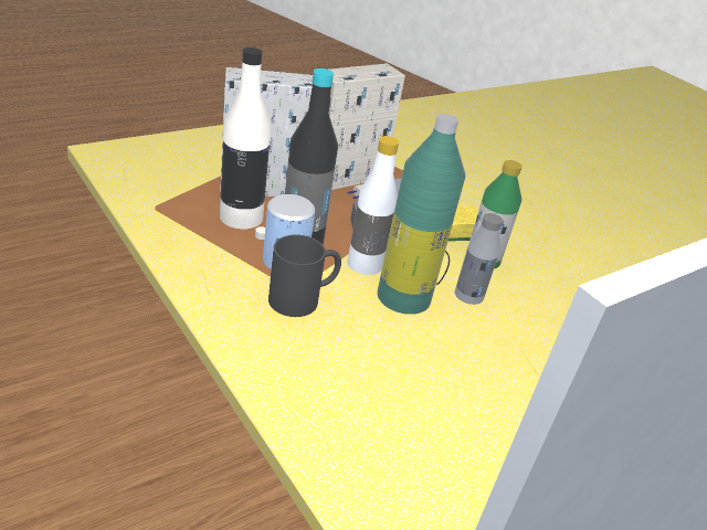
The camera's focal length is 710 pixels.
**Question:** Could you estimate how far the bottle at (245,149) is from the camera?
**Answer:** about 113.7 cm

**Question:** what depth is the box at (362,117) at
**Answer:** about 131.7 cm

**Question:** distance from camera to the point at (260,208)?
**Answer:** about 122.3 cm

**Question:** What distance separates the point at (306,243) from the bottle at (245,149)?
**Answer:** about 19.5 cm

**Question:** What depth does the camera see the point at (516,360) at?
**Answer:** about 105.7 cm

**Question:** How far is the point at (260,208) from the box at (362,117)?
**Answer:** about 26.7 cm

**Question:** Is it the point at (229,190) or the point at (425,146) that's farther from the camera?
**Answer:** the point at (229,190)

